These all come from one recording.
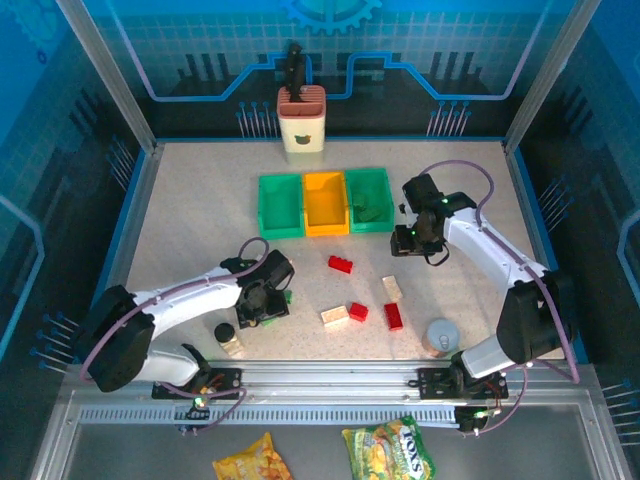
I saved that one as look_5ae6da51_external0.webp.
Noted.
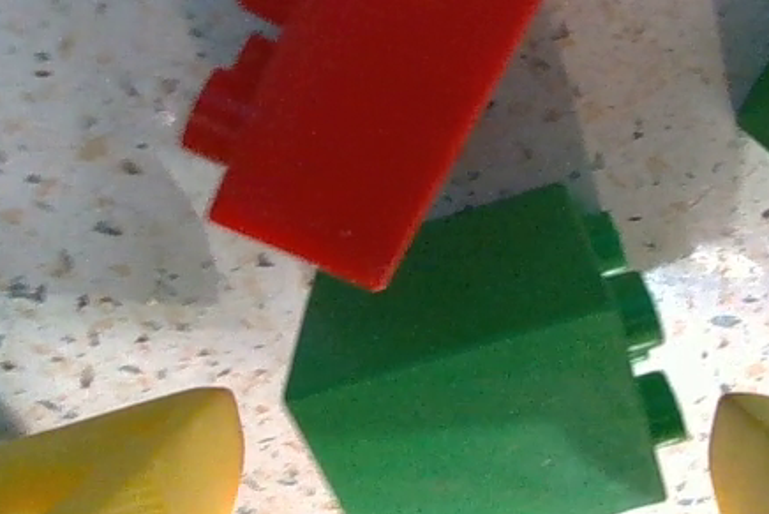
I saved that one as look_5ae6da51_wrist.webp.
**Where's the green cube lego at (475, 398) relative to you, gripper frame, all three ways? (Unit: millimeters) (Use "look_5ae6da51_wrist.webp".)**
right by 0 / up by 14 / back by 9

